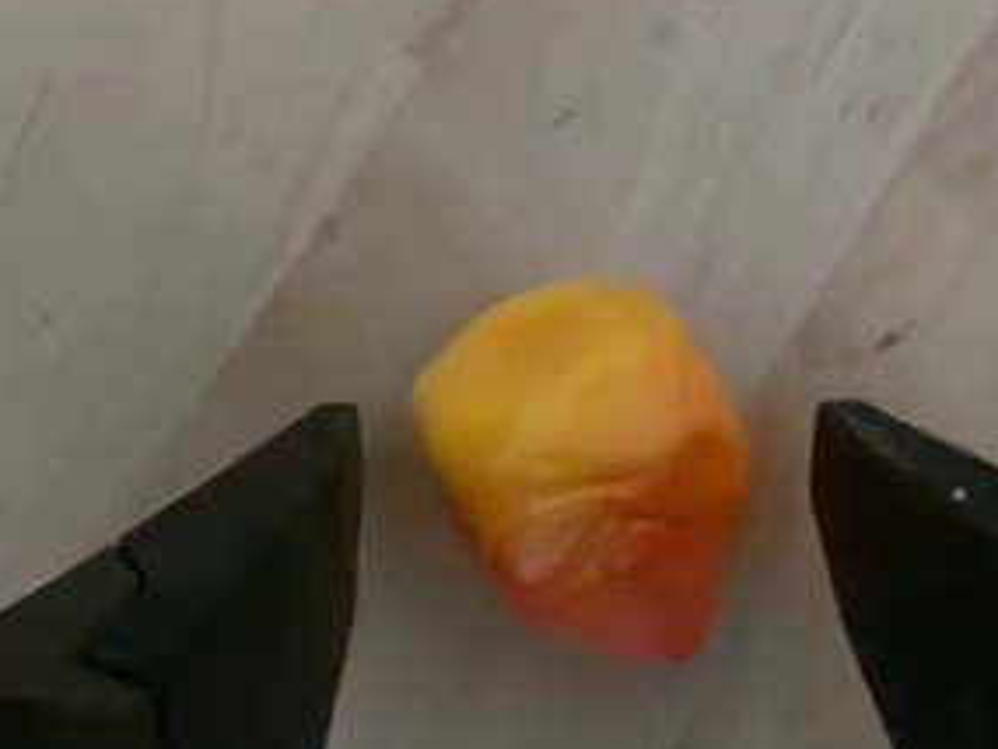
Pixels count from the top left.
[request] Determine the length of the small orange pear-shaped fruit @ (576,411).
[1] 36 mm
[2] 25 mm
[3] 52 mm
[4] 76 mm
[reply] [1] 36 mm
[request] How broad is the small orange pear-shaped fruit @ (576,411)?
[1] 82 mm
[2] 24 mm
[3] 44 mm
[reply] [2] 24 mm
